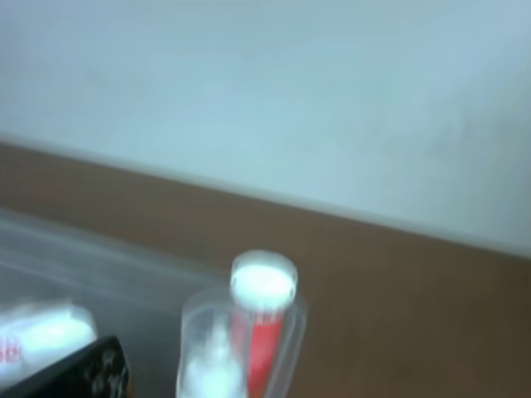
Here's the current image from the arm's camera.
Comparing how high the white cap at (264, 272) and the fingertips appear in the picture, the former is higher.
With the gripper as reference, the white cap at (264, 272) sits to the left.
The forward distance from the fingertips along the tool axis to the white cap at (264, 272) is 4.3 inches.
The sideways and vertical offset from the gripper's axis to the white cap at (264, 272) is 1.1 inches to the left and 1.9 inches down.
